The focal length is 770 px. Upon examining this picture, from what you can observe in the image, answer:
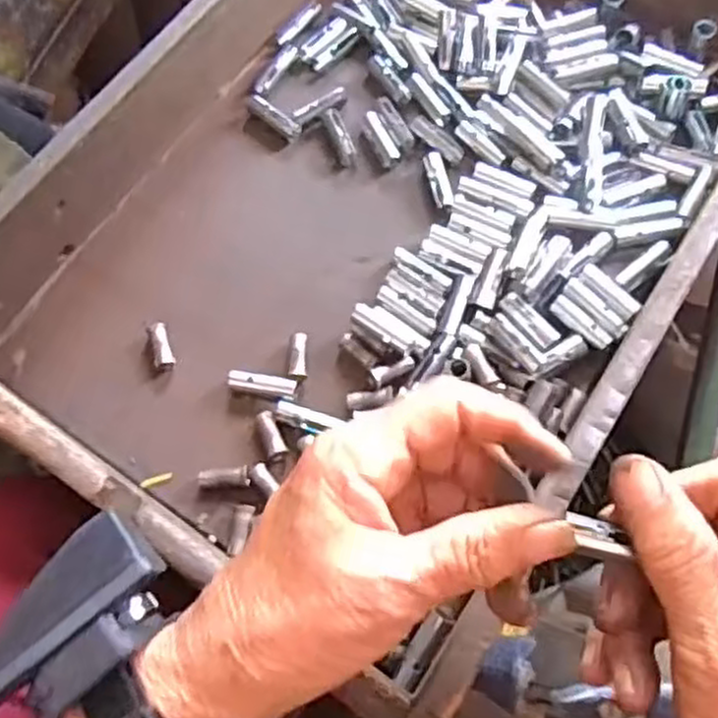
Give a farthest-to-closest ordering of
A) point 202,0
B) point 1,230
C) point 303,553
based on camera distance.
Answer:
point 202,0 → point 1,230 → point 303,553

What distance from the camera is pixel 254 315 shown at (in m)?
0.446

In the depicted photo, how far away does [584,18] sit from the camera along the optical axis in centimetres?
48.0

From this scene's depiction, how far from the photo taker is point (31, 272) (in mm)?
441

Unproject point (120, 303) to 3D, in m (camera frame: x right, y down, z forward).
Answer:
(-0.139, -0.033, 0.451)

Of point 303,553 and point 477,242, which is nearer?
point 303,553

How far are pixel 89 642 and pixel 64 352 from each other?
23.3 cm

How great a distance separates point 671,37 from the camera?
0.486 m

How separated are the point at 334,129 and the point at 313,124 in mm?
15

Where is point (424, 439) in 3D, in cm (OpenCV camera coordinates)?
(2.2, 2.6, 26.0)

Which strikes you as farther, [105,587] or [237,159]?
[237,159]

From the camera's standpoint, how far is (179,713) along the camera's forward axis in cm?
24.4

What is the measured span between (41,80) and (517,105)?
0.401 meters

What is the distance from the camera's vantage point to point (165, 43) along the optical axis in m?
0.435

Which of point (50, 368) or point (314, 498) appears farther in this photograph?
point (50, 368)

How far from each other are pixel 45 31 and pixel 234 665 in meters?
0.561

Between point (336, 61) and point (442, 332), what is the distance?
8.06 inches

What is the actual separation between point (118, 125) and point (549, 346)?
0.273 meters

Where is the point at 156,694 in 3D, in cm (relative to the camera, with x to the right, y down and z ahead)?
(-6.3, 10.4, 24.7)

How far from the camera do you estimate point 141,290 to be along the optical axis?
0.454 metres

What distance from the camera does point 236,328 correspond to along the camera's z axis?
0.444 meters

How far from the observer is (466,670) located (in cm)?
30.1

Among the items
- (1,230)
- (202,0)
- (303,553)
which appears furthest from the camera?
(202,0)
